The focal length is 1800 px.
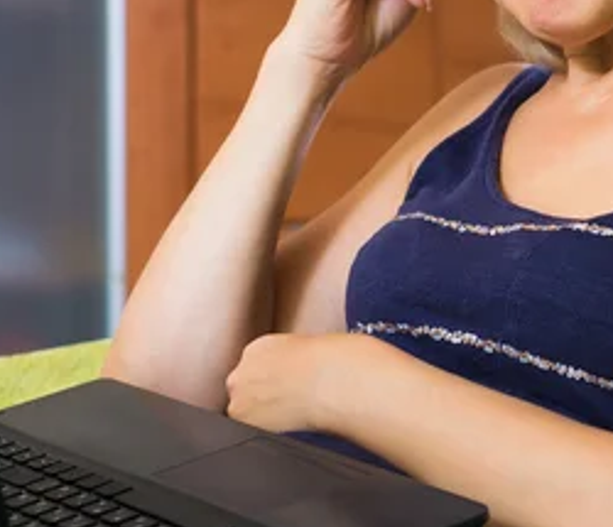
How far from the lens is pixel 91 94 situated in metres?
3.03

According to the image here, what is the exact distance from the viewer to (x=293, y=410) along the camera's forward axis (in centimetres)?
109

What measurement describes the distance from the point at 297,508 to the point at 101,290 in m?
2.16

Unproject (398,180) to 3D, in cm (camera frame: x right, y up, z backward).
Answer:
(7, 7, -142)

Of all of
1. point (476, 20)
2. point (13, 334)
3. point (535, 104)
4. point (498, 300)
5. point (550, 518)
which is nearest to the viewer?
point (550, 518)

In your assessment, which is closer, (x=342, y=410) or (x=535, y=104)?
(x=342, y=410)

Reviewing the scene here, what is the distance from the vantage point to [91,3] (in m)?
3.04

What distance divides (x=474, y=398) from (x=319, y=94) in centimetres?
50

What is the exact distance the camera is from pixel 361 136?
3.33 meters

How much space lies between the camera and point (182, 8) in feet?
10.1

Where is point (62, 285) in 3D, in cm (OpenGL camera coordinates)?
(-40, -4, -299)

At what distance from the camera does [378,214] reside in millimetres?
1429

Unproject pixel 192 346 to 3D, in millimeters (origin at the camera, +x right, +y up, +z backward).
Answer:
(-85, -62, -1355)

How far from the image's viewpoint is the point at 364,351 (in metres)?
1.05

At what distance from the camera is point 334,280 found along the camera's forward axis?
142 centimetres

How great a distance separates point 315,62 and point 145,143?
5.48 feet

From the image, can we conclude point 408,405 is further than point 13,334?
No

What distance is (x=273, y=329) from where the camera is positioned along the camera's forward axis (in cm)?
142

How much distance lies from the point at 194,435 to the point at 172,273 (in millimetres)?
332

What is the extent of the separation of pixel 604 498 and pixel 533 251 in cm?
28

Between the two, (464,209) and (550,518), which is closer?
(550,518)

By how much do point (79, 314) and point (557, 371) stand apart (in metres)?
2.00

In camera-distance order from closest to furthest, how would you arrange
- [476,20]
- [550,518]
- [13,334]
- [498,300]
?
[550,518] < [498,300] < [13,334] < [476,20]
